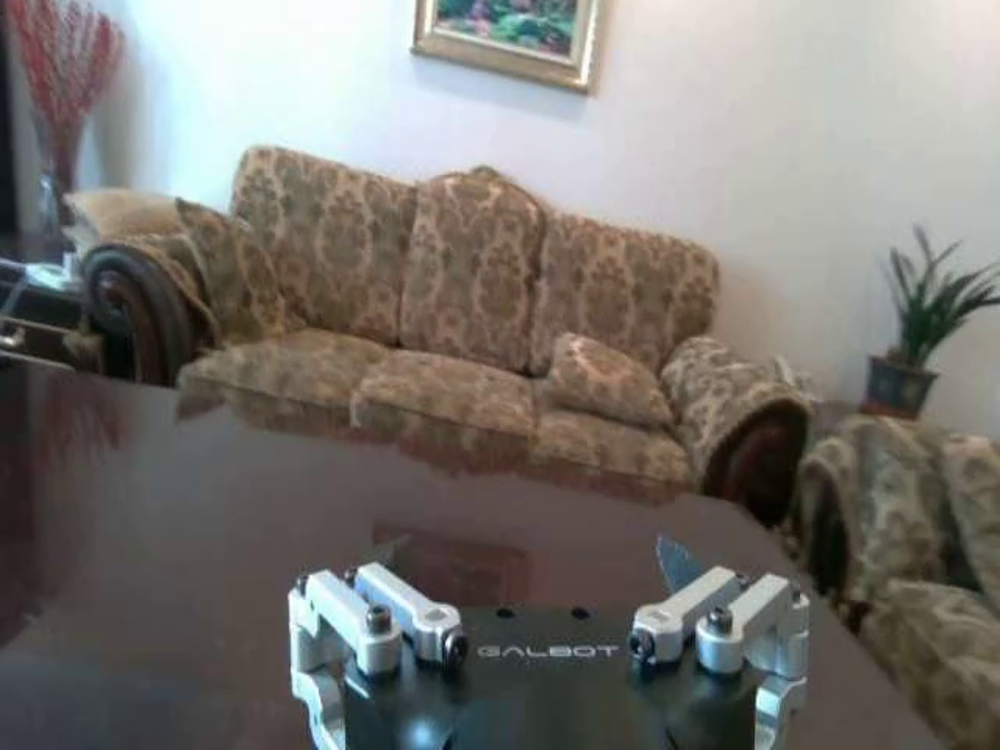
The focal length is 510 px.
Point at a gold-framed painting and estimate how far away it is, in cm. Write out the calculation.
Location: (539, 39)
Edges: (414, 33), (596, 46)
Size in the image = sqrt((596 - 414)**2 + (46 - 33)**2) = 182 px
Real size ~ 81.0 cm
Distance from the camera = focal length * real size / size in the image = 510 * 81.0 / 182 = 227.0 cm
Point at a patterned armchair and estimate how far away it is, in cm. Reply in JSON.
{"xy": [386, 308], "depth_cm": 211.1}
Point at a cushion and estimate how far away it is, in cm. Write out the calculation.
Location: (477, 227)
Edges: (410, 259), (534, 274)
Size in the image = sqrt((534 - 410)**2 + (274 - 259)**2) = 125 px
Real size ~ 52.1 cm
Distance from the camera = focal length * real size / size in the image = 510 * 52.1 / 125 = 212.6 cm
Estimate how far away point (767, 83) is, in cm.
227.6
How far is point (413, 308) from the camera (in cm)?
211.4
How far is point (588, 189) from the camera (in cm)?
236.4
